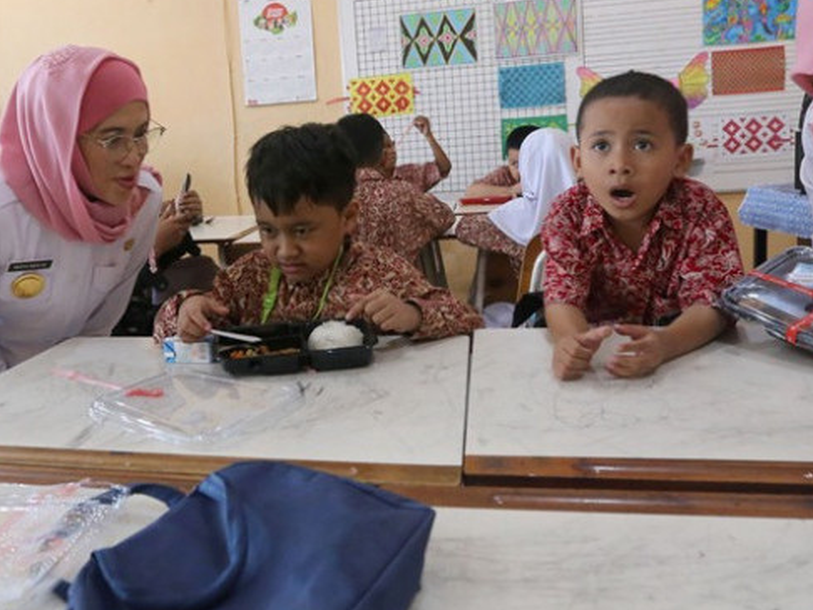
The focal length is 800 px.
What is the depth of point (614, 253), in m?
1.34
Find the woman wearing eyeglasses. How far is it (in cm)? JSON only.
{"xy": [44, 224], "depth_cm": 141.9}
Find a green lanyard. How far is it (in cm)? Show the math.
Pixel: (275, 289)
Endpoints: (263, 303), (343, 256)
Size in the image = √((343 − 263)² + (303 − 256)²) = 93 px
Physical size ≈ 15.4 cm
Distance from the camera = focal length × physical size ÷ size in the image = 800 × 15.4 ÷ 93 = 132.5 cm
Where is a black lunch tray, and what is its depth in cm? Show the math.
Pixel: (288, 350)
Endpoints: (213, 350), (375, 343)
Size in the image = √((375 − 213)² + (350 − 343)²) = 162 px
Physical size ≈ 22.1 cm
Distance from the camera = focal length × physical size ÷ size in the image = 800 × 22.1 ÷ 162 = 109.1 cm
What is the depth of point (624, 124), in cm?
130.2
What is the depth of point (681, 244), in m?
1.32
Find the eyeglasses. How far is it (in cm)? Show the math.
Pixel: (127, 142)
Endpoints: (84, 137), (164, 131)
Size in the image = √((164 − 84)² + (137 − 131)²) = 80 px
Physical size ≈ 14.6 cm
Distance from the camera = focal length × physical size ÷ size in the image = 800 × 14.6 ÷ 80 = 146.0 cm
